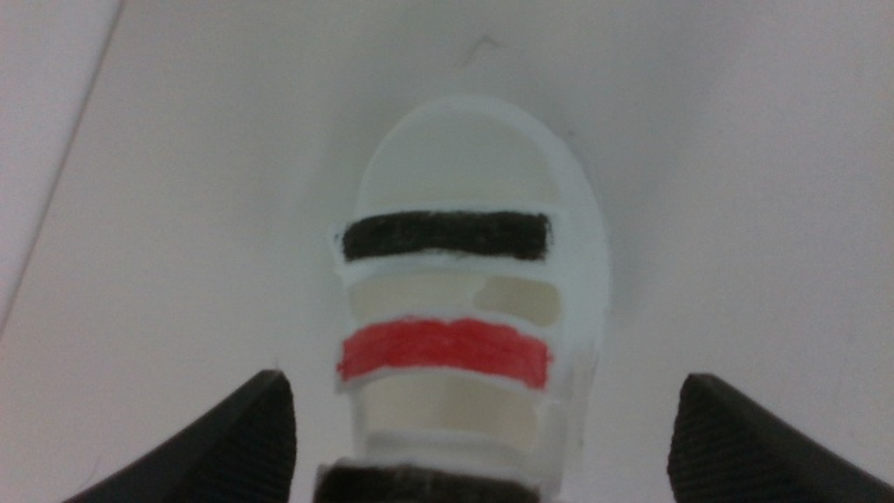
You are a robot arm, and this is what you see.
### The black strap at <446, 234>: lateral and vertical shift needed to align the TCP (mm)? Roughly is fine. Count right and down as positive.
(-7, -28)

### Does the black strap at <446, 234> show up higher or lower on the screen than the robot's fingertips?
higher

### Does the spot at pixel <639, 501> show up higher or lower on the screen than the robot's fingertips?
lower

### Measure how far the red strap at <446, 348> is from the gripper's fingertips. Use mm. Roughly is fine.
15

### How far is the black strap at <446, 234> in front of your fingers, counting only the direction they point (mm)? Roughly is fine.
26

